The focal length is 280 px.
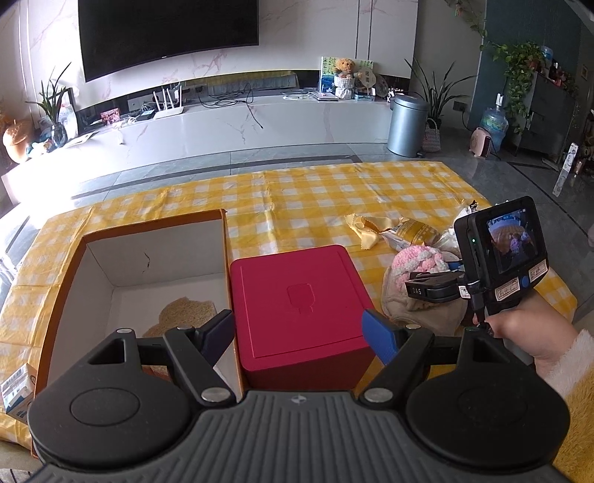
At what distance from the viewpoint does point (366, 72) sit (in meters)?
1.573

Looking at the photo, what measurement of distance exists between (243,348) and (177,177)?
1430 millimetres

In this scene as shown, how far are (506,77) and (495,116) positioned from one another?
0.499 m

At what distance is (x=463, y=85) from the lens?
5.812 feet

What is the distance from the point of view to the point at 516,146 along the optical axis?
194.9 centimetres

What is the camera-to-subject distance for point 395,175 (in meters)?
0.622

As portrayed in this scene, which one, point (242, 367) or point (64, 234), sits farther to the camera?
point (64, 234)

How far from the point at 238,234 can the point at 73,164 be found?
1.726m

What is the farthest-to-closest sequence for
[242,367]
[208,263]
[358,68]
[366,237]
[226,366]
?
[358,68]
[366,237]
[208,263]
[226,366]
[242,367]

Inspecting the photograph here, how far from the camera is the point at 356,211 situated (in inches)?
19.97

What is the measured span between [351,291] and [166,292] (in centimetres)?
26.4

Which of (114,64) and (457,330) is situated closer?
(457,330)

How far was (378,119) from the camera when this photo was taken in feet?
5.476

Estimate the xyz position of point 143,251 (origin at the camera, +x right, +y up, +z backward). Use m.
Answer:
(-0.205, -0.004, -0.328)

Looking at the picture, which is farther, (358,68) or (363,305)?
(358,68)

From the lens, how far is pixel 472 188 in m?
0.600

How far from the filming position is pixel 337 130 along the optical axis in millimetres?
1670

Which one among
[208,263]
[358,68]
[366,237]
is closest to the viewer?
[208,263]

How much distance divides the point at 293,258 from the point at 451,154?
2.015 metres

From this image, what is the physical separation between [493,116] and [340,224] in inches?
94.15

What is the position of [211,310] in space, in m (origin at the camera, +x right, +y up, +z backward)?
(-0.096, -0.069, -0.295)

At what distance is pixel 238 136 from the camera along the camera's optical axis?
5.119ft

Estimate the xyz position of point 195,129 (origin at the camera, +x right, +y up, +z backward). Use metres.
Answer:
(-0.608, 0.705, -1.461)
